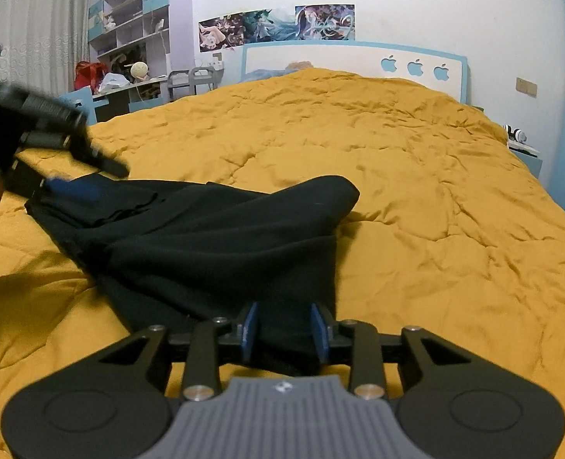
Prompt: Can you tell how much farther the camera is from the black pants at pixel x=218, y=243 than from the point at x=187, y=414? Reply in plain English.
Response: Depth-wise, the black pants at pixel x=218, y=243 exceeds the point at x=187, y=414 by 0.134 m.

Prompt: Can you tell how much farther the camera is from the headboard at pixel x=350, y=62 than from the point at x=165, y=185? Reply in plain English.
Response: Depth-wise, the headboard at pixel x=350, y=62 exceeds the point at x=165, y=185 by 1.244 m.

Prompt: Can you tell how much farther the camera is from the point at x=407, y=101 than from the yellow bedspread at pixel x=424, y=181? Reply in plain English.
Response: Depth-wise, the point at x=407, y=101 exceeds the yellow bedspread at pixel x=424, y=181 by 0.739 m.

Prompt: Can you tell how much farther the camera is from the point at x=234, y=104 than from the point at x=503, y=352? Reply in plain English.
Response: Depth-wise, the point at x=234, y=104 exceeds the point at x=503, y=352 by 1.030 m.

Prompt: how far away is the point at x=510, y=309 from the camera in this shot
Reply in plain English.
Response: The point at x=510, y=309 lies at roughly 0.168 m from the camera.

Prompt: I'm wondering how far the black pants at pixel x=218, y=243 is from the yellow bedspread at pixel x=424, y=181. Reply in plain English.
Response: distance from the yellow bedspread at pixel x=424, y=181 to the black pants at pixel x=218, y=243 is roughly 0.334 m

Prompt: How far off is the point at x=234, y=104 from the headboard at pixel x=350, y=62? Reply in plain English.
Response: The actual distance between the headboard at pixel x=350, y=62 and the point at x=234, y=104 is close to 0.949 m.

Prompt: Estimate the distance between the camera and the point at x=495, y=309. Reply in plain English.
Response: Judging by eye, the point at x=495, y=309 is 0.170 m from the camera.

